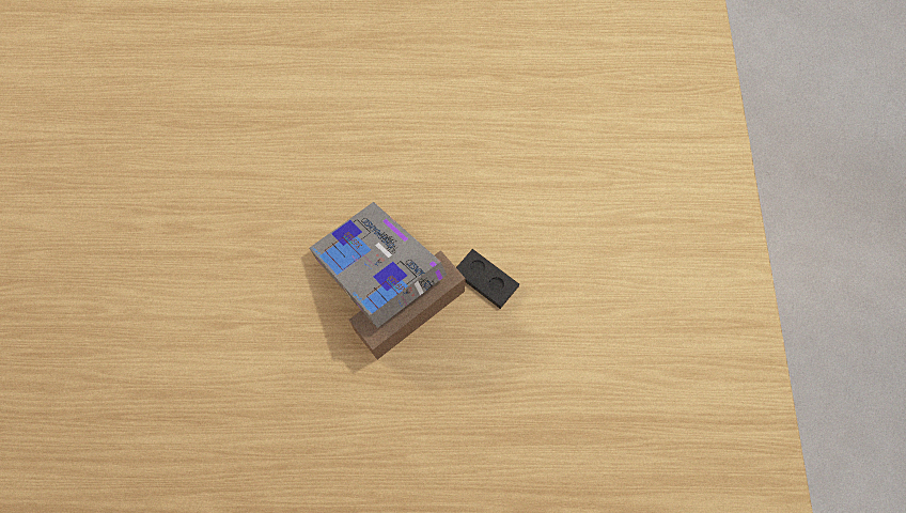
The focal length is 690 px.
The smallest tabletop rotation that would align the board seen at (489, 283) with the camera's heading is 50 deg.
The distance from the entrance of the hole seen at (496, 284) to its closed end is 0.005 meters.
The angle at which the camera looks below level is 68 deg.
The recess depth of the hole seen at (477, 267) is 0.004 meters.
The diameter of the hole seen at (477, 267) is 0.017 meters.
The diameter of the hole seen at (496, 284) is 0.017 meters.
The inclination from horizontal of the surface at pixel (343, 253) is 25 deg.
